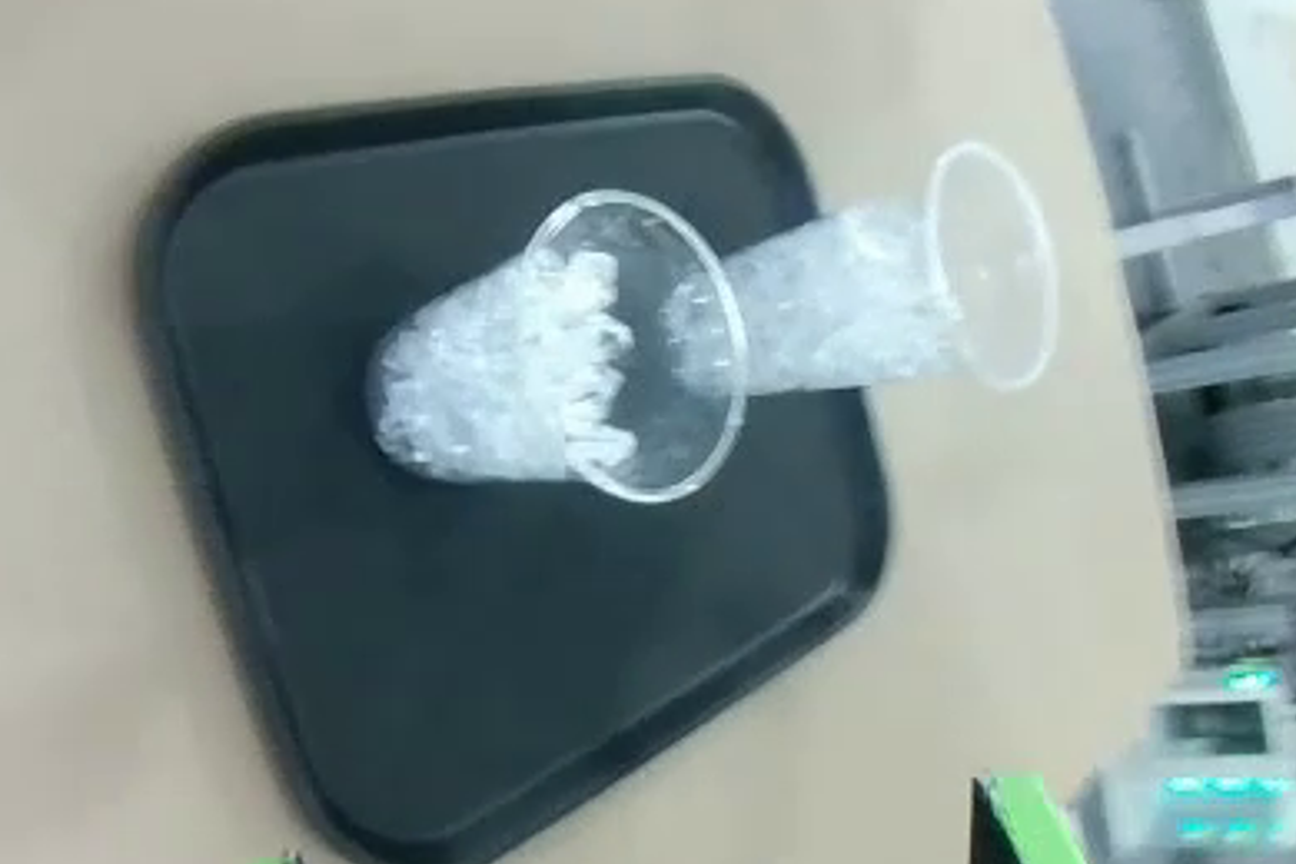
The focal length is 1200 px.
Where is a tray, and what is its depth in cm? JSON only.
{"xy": [466, 656], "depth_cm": 42.5}
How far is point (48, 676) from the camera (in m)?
0.325
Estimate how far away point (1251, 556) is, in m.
2.398
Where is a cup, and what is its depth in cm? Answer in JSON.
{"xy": [533, 373], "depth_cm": 33.5}
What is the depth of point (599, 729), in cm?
46.4
